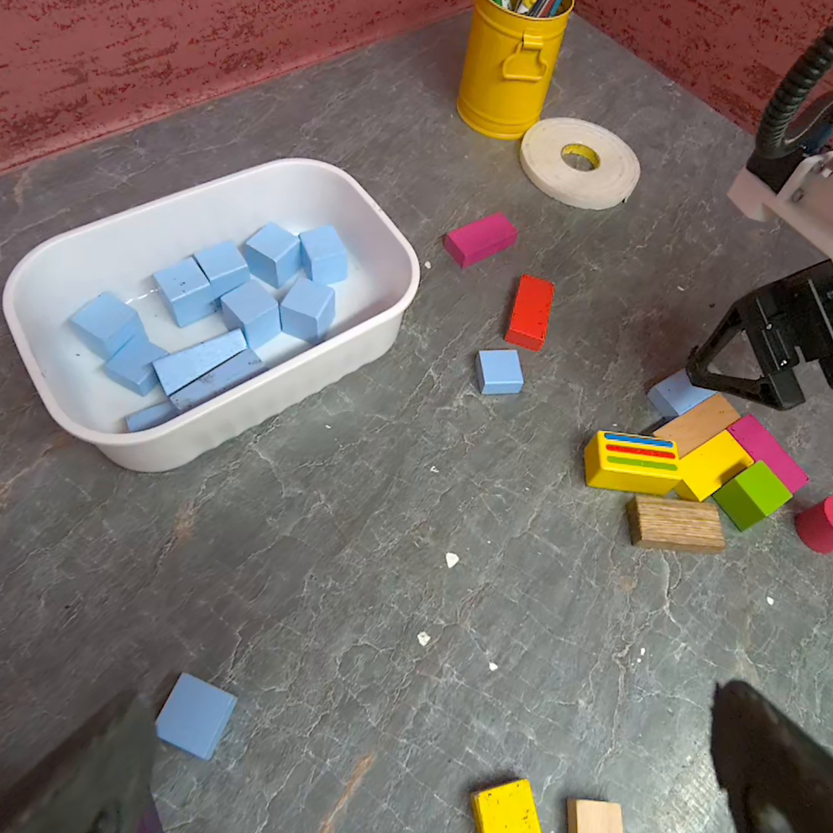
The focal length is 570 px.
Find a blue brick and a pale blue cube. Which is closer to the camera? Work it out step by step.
Blue brick: pixel (196, 714), depth ~ 29.0 cm
Pale blue cube: pixel (246, 304), depth ~ 40.4 cm
Depths: 29.0 < 40.4
Closer to the camera: blue brick
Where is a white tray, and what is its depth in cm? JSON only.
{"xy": [301, 196], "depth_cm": 45.4}
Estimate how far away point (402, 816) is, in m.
0.29
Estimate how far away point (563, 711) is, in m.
0.33
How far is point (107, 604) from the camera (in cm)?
32.3
